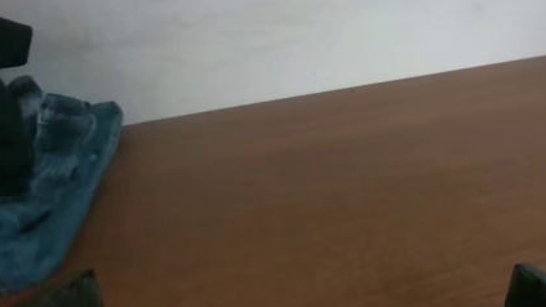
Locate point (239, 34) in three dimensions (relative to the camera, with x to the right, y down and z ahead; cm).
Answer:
(-4.5, -16.6, 58.4)

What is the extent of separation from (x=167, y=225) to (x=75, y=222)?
88 millimetres

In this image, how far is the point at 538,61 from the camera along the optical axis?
64.9 cm

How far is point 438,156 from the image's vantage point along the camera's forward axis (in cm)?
45.1

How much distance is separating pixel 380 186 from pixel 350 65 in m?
0.27

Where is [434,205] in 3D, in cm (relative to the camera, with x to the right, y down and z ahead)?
(15.1, 4.9, 38.3)

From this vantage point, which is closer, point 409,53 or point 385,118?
point 385,118

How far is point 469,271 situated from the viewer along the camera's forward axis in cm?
31.1

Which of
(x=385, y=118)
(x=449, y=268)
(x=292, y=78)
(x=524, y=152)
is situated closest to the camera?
(x=449, y=268)

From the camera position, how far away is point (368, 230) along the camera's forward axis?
36.8 centimetres

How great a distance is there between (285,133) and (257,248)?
0.21 m

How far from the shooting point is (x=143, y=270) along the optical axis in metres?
0.36

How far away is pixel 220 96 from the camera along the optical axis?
24.62 inches

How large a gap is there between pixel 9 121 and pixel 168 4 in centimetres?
25.0

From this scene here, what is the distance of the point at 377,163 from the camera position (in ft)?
1.49

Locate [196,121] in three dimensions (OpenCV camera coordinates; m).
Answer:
(-0.107, -0.045, 0.607)

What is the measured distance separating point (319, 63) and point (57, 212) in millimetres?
393

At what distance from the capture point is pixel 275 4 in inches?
22.47

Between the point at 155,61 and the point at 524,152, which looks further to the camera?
the point at 155,61

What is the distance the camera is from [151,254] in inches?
14.92

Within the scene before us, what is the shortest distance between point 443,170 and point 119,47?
439mm

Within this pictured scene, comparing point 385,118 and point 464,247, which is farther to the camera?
point 385,118

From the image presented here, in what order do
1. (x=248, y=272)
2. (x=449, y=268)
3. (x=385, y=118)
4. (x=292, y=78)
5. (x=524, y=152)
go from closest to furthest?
(x=449, y=268) → (x=248, y=272) → (x=524, y=152) → (x=385, y=118) → (x=292, y=78)
